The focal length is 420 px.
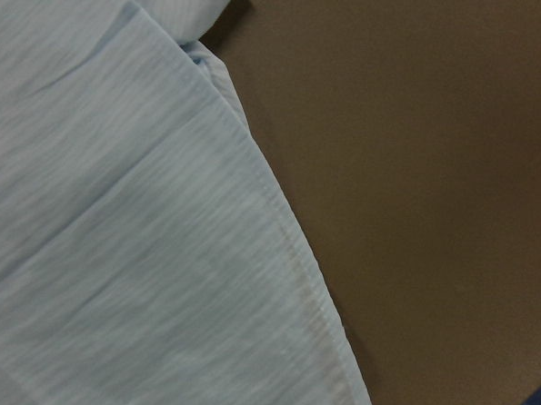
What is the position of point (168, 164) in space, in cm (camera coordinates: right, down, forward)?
(-4.7, -1.7, 19.4)

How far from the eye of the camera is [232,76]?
199 millimetres

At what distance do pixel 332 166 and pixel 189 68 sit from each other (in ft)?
0.270

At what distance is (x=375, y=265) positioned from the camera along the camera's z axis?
0.190 metres

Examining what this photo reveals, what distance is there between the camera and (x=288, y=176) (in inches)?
7.63

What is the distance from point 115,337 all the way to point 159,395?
0.032 meters

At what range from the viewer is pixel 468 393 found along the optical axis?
0.605 ft

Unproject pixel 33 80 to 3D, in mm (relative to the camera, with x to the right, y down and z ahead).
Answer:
(-114, -59, 200)

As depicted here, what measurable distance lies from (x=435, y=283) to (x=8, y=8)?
0.242m

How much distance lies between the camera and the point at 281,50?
200 mm

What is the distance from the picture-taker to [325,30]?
20.1 cm

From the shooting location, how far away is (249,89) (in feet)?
0.651

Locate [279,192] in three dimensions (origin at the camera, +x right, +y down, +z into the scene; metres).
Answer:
(0.004, -0.004, 0.192)

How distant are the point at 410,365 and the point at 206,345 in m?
0.090

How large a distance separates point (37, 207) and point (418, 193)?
17.5 centimetres

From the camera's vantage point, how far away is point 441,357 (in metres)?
0.186

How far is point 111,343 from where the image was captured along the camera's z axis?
0.608 ft

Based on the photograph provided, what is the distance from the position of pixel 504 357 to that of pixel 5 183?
238 mm
